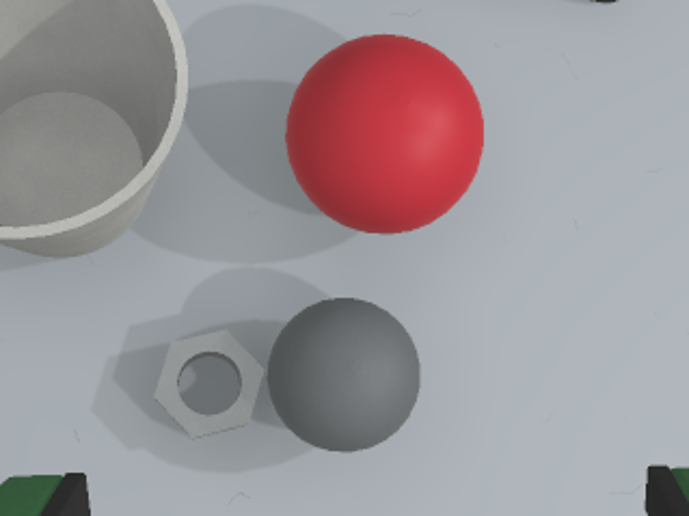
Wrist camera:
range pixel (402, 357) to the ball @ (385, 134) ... 6.9 centimetres.
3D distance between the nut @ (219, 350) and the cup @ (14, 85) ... 11.4 centimetres.
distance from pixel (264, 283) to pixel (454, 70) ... 10.0 centimetres.
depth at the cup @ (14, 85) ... 33.2 centimetres.
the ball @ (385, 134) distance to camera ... 29.5 centimetres.
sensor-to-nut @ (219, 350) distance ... 32.2 centimetres.
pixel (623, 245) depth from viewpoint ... 37.0 centimetres.
